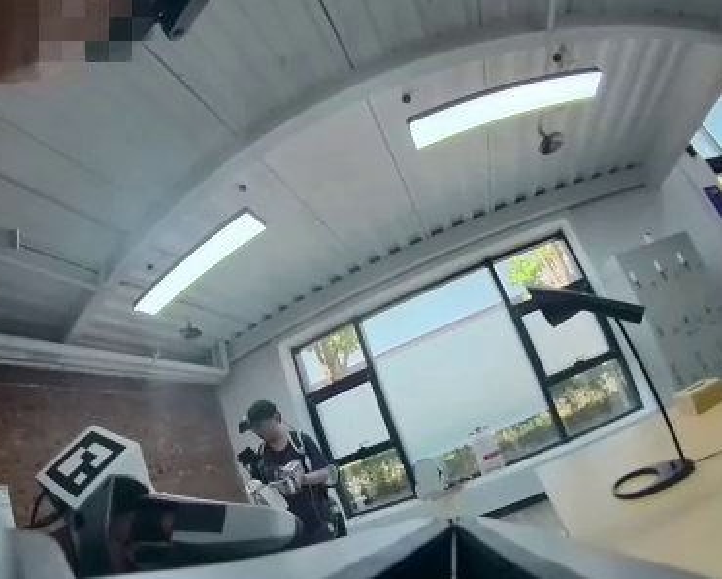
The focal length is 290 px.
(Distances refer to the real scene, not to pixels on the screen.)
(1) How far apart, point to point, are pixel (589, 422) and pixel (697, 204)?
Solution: They're about 2.84m apart.
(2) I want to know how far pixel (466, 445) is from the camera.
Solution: Close to 2.44m.
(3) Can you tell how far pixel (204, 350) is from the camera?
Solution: I'd estimate 3.60m.
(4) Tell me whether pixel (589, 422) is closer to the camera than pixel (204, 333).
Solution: Yes
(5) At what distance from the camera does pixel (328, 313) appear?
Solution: Approximately 3.25m.
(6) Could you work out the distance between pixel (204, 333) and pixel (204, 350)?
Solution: I'd say 0.44m.
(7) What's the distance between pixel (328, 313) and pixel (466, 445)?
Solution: Somewhere around 2.00m.
